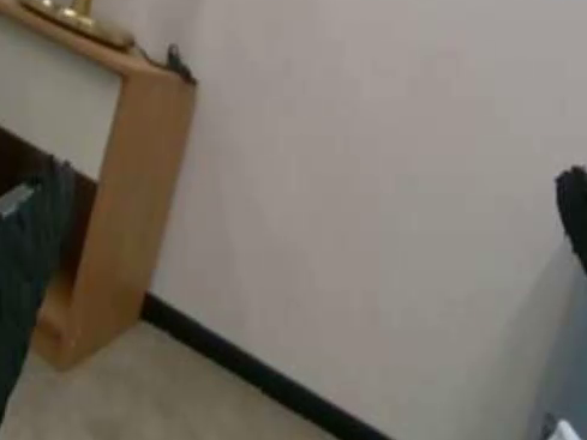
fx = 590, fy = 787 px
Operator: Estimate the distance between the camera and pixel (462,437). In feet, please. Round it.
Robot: 4
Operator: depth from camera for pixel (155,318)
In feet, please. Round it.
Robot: 4
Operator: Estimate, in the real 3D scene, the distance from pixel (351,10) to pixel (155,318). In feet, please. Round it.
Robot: 2
